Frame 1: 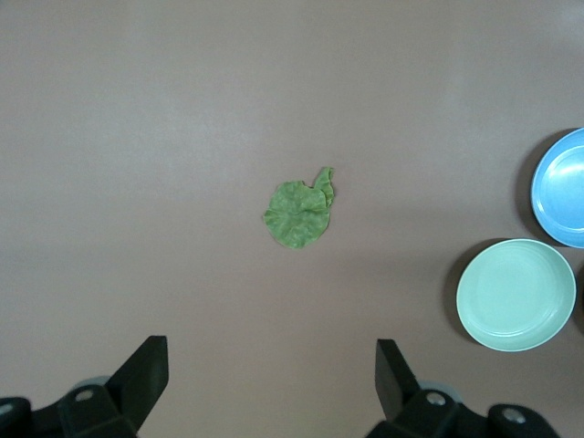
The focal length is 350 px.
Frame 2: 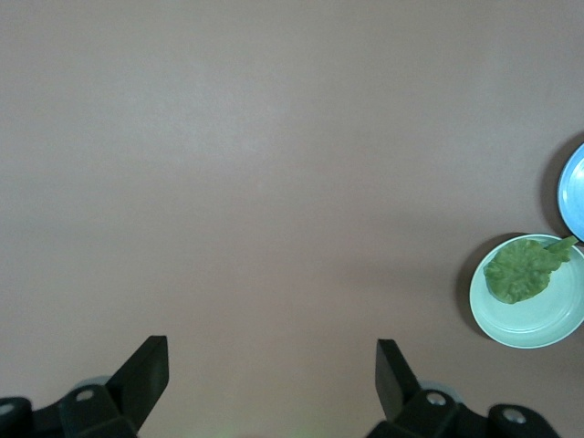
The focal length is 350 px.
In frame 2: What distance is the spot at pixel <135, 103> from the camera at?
The camera is separated from the spot at pixel <135, 103> by 59.2 centimeters.

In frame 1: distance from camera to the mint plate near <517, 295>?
The distance between the camera and the mint plate near <517, 295> comes out to 60.8 centimeters.

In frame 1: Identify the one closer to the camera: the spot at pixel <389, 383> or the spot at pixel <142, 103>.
Comparing how far the spot at pixel <389, 383> and the spot at pixel <142, 103> are from the camera, the nearer is the spot at pixel <389, 383>.

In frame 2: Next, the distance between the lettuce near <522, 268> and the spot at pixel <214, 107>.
The distance separating the lettuce near <522, 268> and the spot at pixel <214, 107> is roughly 57.9 centimeters.

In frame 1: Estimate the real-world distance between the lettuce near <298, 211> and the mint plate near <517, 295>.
The vector from the lettuce near <298, 211> to the mint plate near <517, 295> has a length of 40.6 centimeters.

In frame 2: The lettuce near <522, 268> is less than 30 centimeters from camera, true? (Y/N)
N

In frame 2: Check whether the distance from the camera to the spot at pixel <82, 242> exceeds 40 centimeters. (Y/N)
Y

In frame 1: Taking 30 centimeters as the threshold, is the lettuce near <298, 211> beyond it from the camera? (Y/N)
Y

